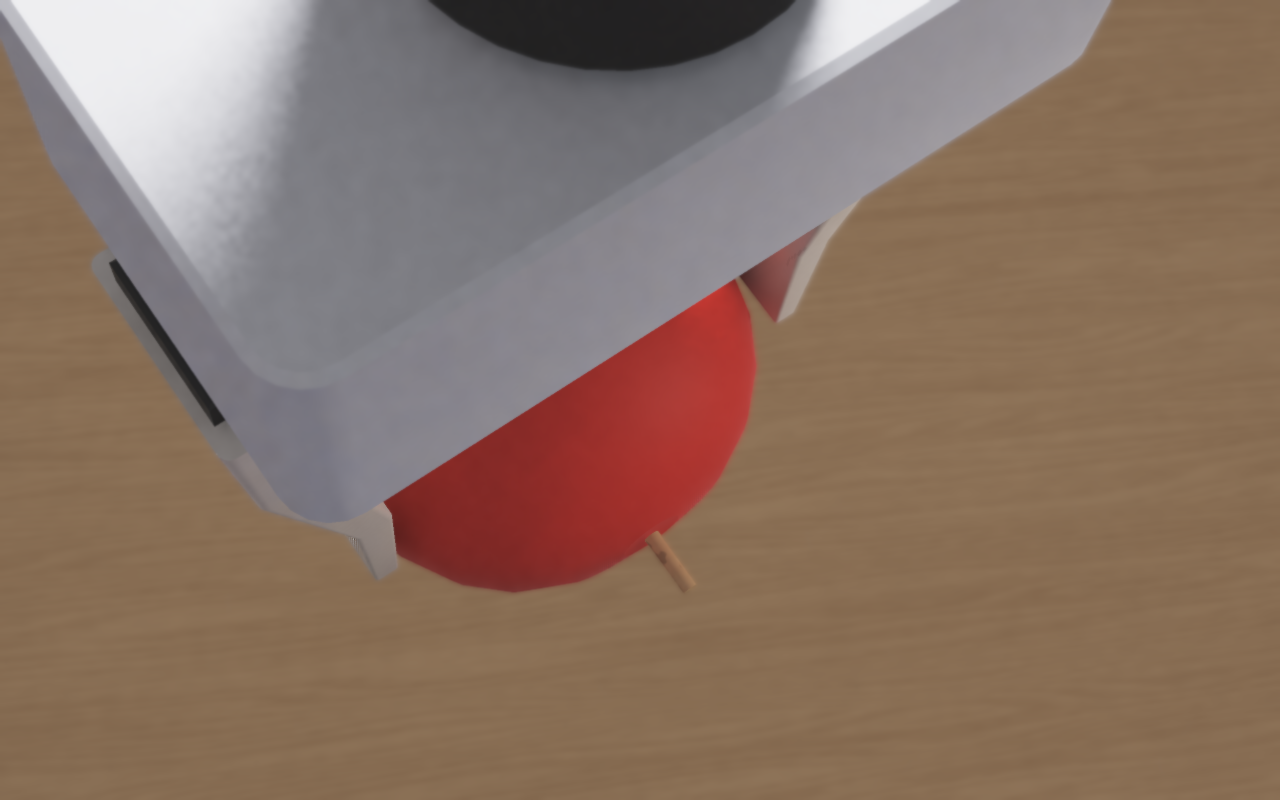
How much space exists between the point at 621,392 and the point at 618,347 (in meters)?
0.08

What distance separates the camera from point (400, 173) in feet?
0.62

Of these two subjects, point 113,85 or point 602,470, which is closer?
point 113,85

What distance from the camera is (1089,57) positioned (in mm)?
2031

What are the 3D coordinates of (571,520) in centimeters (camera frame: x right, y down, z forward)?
(-1.0, 1.7, 31.1)

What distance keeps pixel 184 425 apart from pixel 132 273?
1510mm

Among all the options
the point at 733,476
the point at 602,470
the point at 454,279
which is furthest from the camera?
the point at 733,476

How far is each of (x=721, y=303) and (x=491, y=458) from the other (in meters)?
0.04

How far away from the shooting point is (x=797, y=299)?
33.2 centimetres

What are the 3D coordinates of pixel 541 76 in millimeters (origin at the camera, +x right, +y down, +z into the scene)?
(-9, -29, 193)

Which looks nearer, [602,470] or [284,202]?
[284,202]

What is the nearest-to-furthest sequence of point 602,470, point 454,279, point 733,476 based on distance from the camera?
point 454,279 < point 602,470 < point 733,476

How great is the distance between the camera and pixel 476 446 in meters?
0.30

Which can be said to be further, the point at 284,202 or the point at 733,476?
the point at 733,476

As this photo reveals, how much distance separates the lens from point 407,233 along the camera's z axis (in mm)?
187

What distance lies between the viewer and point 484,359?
7.97 inches

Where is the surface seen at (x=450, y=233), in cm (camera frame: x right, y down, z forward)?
(-1.6, -1.4, 18.7)

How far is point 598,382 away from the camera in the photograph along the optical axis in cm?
30.3

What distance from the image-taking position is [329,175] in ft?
0.62

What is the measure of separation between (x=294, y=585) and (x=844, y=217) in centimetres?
137.2

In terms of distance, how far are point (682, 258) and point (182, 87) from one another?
0.05 meters

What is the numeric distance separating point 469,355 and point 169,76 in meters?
0.04

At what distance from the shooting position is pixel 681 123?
0.19m
